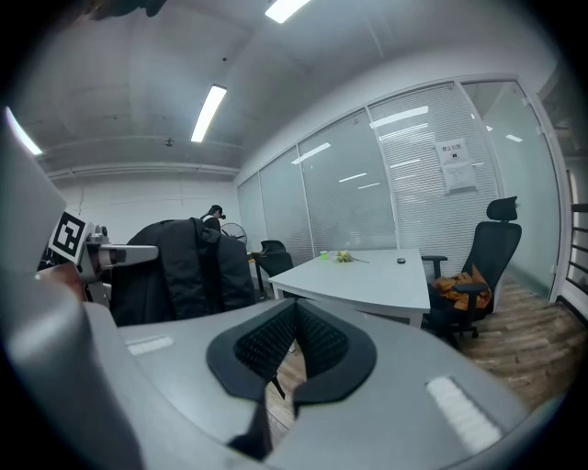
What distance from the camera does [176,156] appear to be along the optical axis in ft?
7.762

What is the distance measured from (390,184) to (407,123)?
69.2 centimetres

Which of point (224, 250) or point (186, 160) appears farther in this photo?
point (186, 160)

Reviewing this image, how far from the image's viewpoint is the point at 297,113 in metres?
1.828

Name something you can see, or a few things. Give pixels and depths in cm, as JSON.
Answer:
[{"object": "table", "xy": [367, 276], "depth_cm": 79.4}, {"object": "backpack", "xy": [185, 267], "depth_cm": 22.7}]

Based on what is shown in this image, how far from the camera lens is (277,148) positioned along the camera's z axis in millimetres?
2234

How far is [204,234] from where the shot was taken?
273mm

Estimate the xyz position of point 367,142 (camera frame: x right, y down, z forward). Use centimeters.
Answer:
(78.4, -99.8, 127.7)

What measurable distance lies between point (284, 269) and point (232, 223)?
7.282ft

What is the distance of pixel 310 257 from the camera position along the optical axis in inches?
79.57

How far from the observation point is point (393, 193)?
1.196m

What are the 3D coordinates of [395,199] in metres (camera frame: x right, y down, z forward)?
(0.994, -0.333, 1.196)

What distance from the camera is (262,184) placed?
8.652 ft

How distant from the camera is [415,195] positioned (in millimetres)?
1057

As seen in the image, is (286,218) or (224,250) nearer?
(224,250)

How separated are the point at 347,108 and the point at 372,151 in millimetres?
695

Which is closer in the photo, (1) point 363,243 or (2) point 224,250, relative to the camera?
(2) point 224,250

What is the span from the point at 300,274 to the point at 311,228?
38.95 inches
